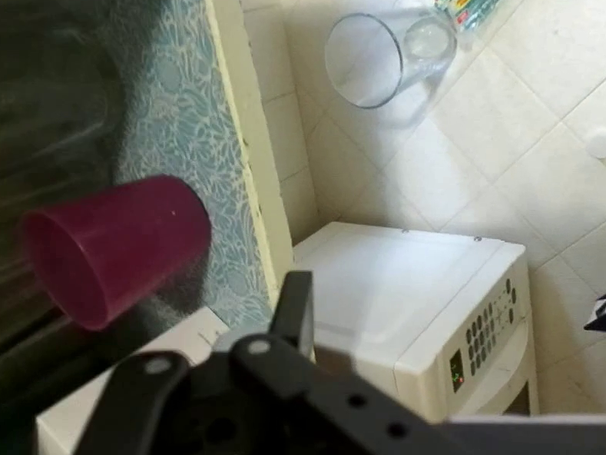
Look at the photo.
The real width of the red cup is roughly 6.8 cm.
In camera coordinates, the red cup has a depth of 30.3 cm.
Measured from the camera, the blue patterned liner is 32.6 cm away.
